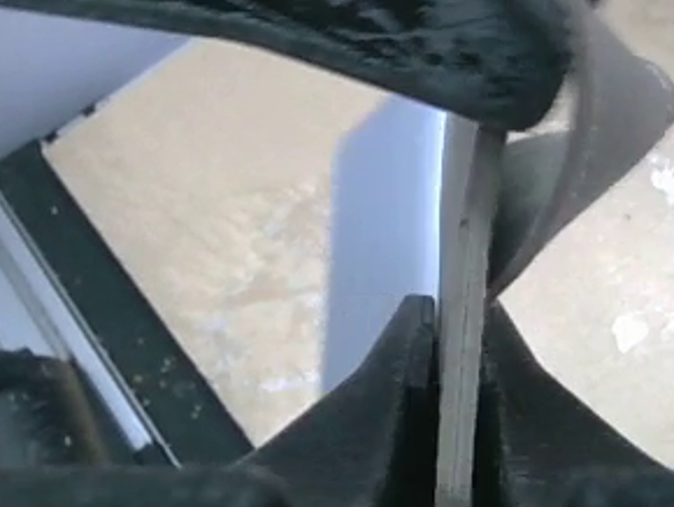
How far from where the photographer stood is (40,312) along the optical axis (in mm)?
546

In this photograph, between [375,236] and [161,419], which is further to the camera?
[161,419]

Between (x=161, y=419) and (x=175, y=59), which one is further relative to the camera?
(x=175, y=59)

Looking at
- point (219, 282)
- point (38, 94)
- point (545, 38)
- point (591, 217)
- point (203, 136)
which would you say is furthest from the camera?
point (38, 94)

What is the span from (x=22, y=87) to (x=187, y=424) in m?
0.260

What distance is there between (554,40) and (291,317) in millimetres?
435

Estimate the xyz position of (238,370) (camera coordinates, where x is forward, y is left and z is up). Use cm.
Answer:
(49.8, 5.1, -6.2)

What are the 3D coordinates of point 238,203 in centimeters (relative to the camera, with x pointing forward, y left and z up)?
(54.7, 5.6, 3.0)

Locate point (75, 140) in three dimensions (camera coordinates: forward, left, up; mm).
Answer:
(601, 164, 72)

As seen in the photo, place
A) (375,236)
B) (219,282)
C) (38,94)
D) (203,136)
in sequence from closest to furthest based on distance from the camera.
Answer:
(375,236), (219,282), (203,136), (38,94)

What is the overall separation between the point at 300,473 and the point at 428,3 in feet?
0.137

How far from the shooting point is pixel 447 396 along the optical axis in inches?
4.15

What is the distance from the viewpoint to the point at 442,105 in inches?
3.32

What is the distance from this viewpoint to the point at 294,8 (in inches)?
3.19

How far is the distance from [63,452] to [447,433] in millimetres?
282

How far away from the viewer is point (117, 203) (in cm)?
57.0

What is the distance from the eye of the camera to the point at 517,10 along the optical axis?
72 mm

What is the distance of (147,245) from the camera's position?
21.65 inches

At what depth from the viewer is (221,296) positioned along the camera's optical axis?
522 mm

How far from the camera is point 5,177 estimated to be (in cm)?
60.9

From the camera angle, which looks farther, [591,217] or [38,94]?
[38,94]

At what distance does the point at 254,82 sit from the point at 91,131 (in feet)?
0.357
